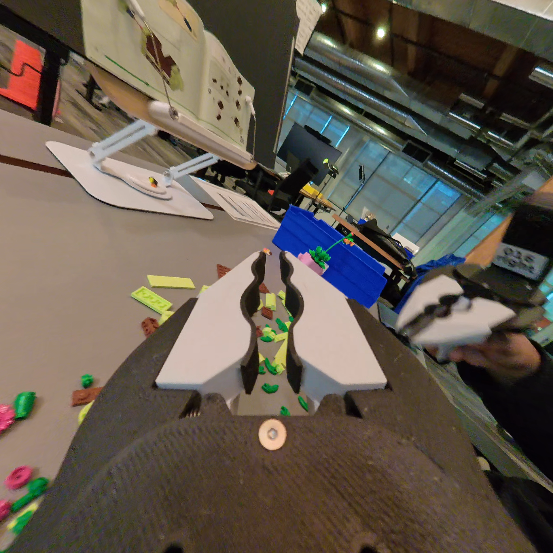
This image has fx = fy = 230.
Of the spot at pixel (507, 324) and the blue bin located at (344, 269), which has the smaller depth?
The spot at pixel (507, 324)
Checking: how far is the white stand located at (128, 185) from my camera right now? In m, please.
0.376 m
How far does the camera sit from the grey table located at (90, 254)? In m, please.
0.222 m
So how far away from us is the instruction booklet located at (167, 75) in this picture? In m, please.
0.253 m
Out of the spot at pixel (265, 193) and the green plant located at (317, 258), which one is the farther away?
The spot at pixel (265, 193)
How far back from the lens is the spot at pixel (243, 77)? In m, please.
0.365 m
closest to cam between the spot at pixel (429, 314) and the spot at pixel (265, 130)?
The spot at pixel (429, 314)
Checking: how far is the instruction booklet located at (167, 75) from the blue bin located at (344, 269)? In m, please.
0.436 m
